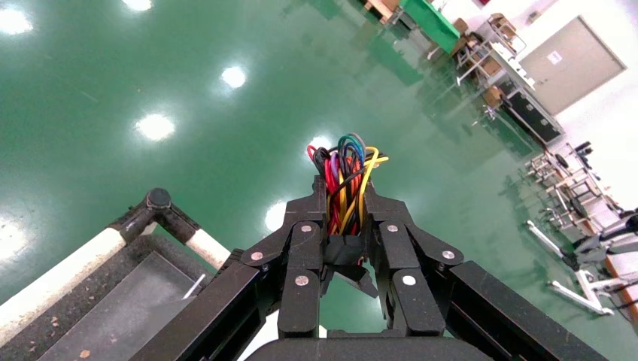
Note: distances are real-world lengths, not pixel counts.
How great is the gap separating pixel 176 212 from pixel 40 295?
6.31 inches

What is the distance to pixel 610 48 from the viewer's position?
17.918ft

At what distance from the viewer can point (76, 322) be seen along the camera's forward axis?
37.1cm

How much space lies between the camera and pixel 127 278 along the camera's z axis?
0.421 meters

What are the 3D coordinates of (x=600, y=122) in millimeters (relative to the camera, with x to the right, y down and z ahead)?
(4603, -1021, 5346)

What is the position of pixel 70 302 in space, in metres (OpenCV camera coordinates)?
(-0.290, 0.137, 0.375)

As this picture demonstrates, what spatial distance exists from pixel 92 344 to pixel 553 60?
726.2 cm

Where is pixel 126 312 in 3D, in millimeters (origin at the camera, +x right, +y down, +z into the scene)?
(-240, 159, 402)

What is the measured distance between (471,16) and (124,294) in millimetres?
6467

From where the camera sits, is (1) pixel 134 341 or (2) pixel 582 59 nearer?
(1) pixel 134 341

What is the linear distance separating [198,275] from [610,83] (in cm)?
754.4

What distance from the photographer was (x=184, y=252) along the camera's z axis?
19.14 inches

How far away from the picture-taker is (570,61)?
5640mm

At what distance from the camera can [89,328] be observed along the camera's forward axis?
37.2 centimetres

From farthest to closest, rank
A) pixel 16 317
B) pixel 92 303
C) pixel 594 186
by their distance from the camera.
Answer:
pixel 594 186 → pixel 92 303 → pixel 16 317

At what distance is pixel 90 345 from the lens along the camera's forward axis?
1.199 feet

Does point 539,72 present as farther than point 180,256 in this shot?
Yes

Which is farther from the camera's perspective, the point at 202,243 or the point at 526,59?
the point at 526,59

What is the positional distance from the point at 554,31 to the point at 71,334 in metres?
7.260

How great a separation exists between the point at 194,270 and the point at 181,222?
3.61 inches

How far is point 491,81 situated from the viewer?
5.548 metres

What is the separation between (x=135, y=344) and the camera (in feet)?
1.282

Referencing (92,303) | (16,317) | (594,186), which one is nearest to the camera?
(16,317)
